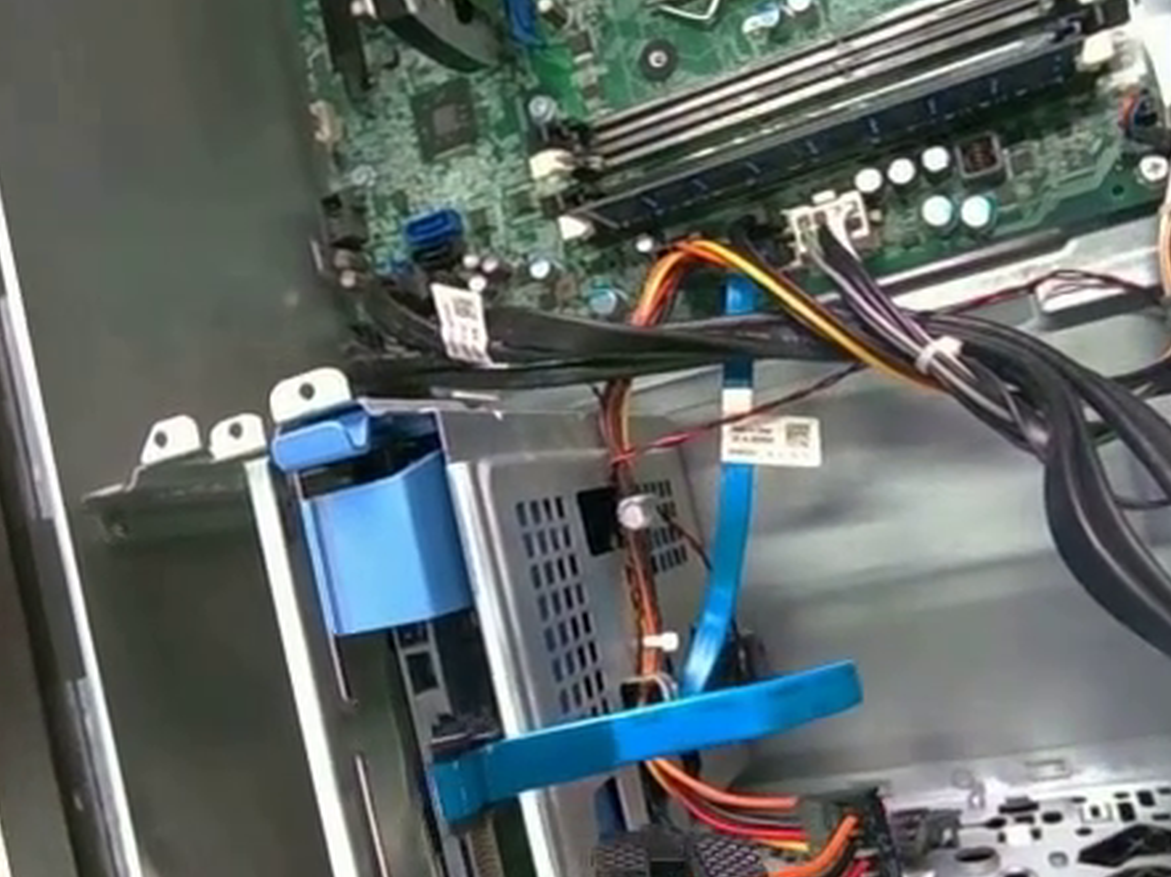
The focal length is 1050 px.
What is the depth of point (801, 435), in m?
0.265
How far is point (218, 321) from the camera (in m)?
0.283
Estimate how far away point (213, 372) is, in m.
0.275
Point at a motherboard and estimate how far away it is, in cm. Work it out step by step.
Pixel: (594, 46)
Opposite edges: (308, 72), (1145, 72)
Apparent span = 1145 - 308 = 837 px
Real span ≈ 25.7 cm
Distance = focal length · real span / apparent span = 1050 · 25.7 / 837 = 32.2 cm
